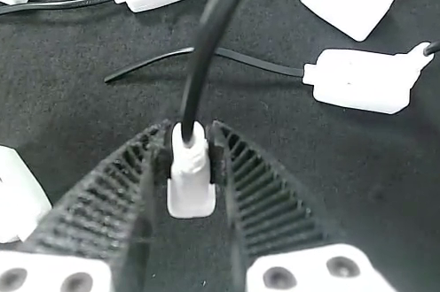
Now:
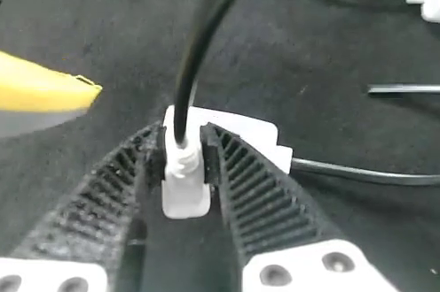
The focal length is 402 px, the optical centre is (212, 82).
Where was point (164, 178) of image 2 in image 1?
moved
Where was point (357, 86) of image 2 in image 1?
[97, 80]
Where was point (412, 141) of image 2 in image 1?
[141, 104]
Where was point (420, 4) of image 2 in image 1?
[125, 2]
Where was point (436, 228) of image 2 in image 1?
hidden
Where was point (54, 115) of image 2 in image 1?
out of view
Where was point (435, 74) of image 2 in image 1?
[146, 52]
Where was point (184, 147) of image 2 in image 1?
moved
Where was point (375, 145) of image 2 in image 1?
[118, 117]
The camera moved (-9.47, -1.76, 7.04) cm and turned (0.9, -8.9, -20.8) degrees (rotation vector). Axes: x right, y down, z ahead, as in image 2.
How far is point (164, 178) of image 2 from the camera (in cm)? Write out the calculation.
Match in image 1: it moved, so can't triangulate
Depth by eye ~ 12.3 cm
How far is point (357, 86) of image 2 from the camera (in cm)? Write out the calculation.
Match in image 1: (97, 80)
Lens distortion: small
Without the rotation = (97, 80) rotated by (-0.9, 8.9, 20.8) degrees = (168, 58)
Shift in x = 168 - 357 = -189 px
Pixels from centre = 168 - 212 = -44 px
Depth = (focal length * move right - pixels from centre * move ahead) / shift = (402 * (-9.47) - (-44) * 7.04) / (-189) = (-3806.94 - (-309.76)) / (-189) = -3497.18 / (-189) = 18.5 cm
